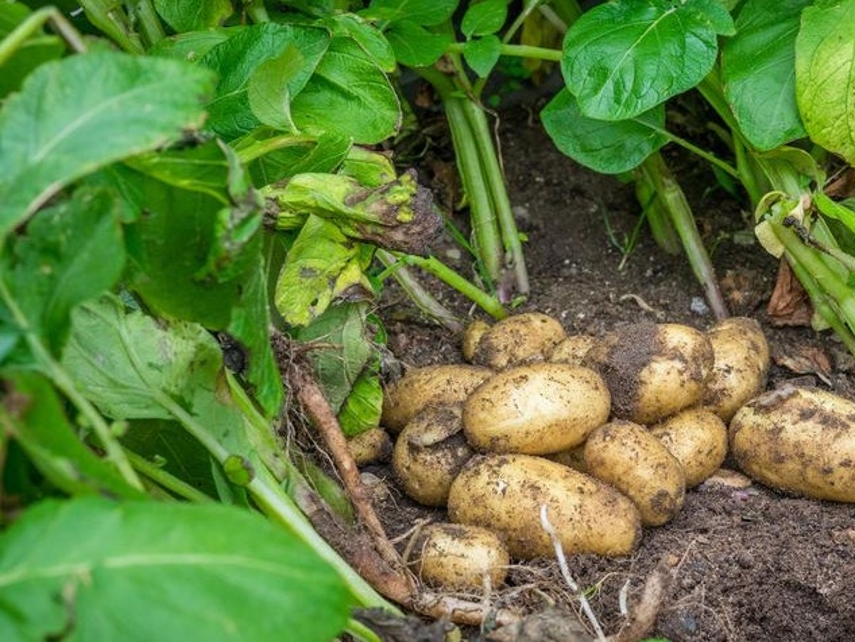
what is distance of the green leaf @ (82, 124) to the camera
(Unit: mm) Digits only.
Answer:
705
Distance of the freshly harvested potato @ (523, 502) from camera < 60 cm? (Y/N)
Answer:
N
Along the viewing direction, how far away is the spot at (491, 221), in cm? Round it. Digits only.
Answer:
113
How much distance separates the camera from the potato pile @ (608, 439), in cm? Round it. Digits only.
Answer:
93
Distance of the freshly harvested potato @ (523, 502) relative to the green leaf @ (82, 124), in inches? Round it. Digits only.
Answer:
12
